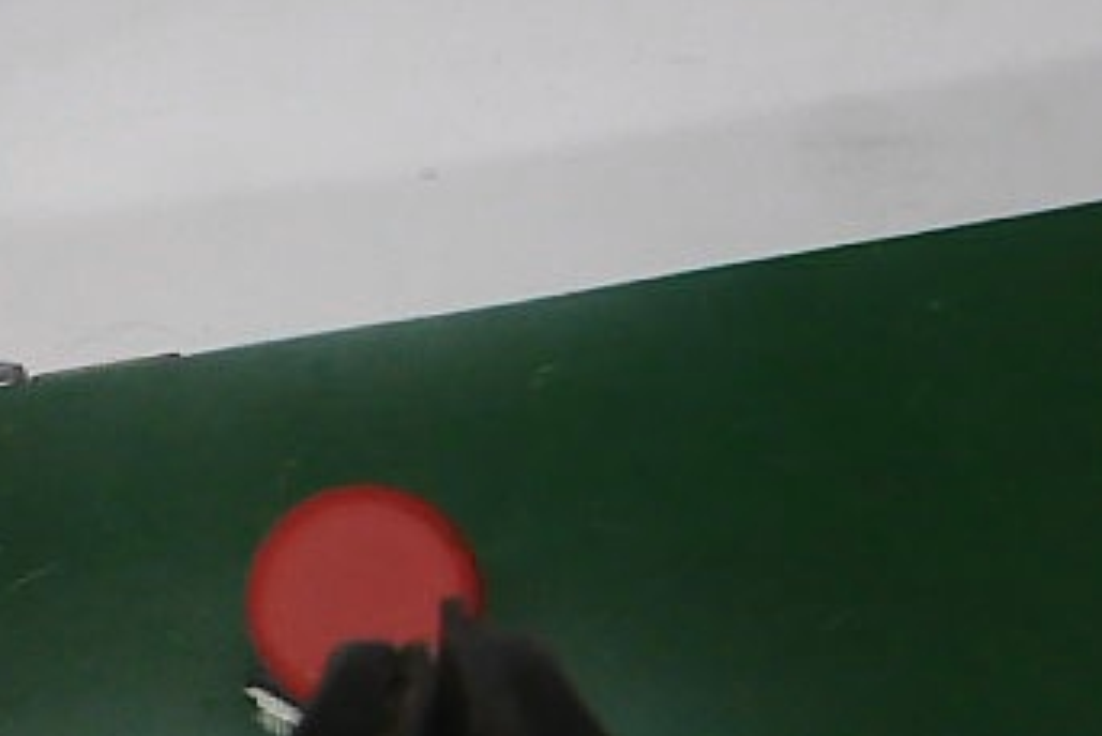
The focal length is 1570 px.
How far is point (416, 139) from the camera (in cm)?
44.3
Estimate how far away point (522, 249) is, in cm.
43.1
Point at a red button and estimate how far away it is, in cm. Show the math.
Location: (364, 564)
Endpoints: (249, 625), (457, 531)
Apparent span = sqrt((457 - 249)^2 + (625 - 531)^2) = 228 px
True span ≈ 4.5 cm
Depth = focal length * true span / apparent span = 1570 * 4.5 / 228 = 31.0 cm
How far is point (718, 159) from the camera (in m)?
0.446
